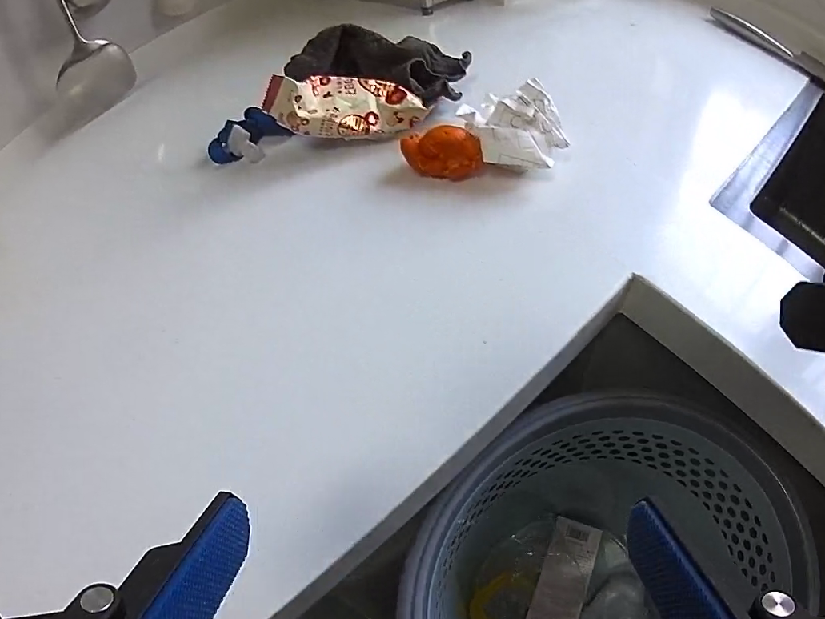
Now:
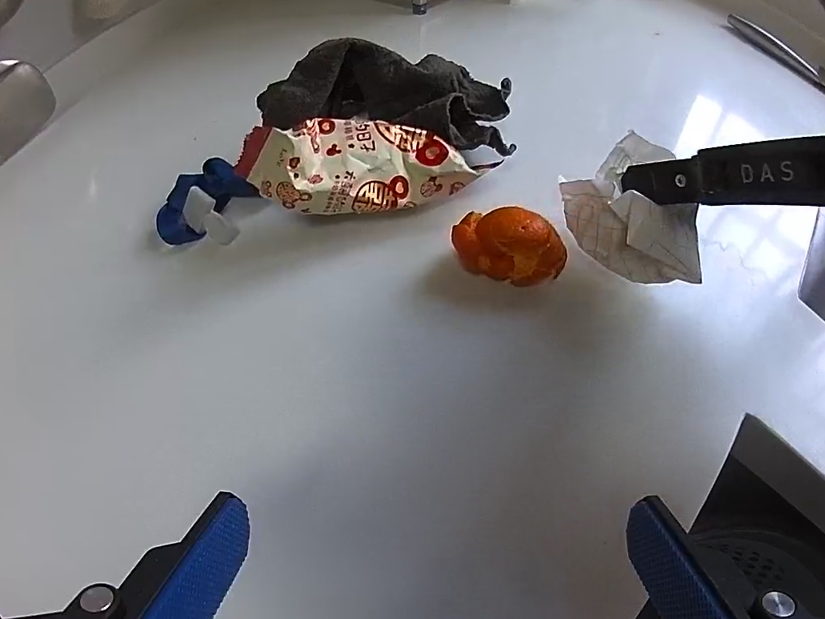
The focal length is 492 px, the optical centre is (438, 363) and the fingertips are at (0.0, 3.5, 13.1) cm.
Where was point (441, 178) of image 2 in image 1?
[401, 112]
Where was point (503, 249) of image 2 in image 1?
[434, 151]
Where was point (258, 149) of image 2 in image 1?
[276, 92]
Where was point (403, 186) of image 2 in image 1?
[374, 118]
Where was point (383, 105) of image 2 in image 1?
[374, 71]
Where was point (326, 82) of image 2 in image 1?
[328, 53]
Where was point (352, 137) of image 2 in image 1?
[341, 87]
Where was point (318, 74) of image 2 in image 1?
[323, 47]
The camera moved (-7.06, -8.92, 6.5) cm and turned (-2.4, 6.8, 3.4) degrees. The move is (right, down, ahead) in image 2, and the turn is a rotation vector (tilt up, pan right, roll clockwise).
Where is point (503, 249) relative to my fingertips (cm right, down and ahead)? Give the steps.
Match in image 1: (434, 151)
Lens distortion: small
With the camera's turn undone = (434, 151) rotated by (2.4, -6.8, -3.4) degrees = (361, 126)
Disparity in x = 361 - 503 = -142 px
Pixels from centre = 361 - 438 = -77 px
Depth = (focal length · move right - pixels from centre · move ahead) / disparity = (492 · (-7.06) - (-77) · 6.5) / (-142) = (-3473.52 - (-500.5)) / (-142) = -2973.02 / (-142) = 20.9 cm
Right of the camera = (x - centre x) · depth / focal length = (503 - 438) · 20.9 / 492 = 2.8 cm
Down from the camera = (y - centre y) · depth / focal length = (249 - 363) · 20.9 / 492 = -4.8 cm
Offset = (right, down, depth) - fingertips = (2.8, -4.8, 20.9) - (0.0, 3.5, 13.1) = (2.8, -8.3, 7.8) cm
If I closed now, would that point be between the fingertips? no
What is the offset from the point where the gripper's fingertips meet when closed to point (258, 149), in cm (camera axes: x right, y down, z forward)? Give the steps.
Match in image 1: (276, 92)
Lens distortion: too large to triangulate
Depth by eye ≈ 18.5 cm
Right of the camera ≈ -7.7 cm
Down from the camera ≈ -9.1 cm
Offset = (right, down, depth) - fingertips = (-7.7, -9.1, 18.5) - (0.0, 3.5, 13.1) = (-7.7, -12.6, 5.4) cm
If I closed now, would that point be between the fingertips? no
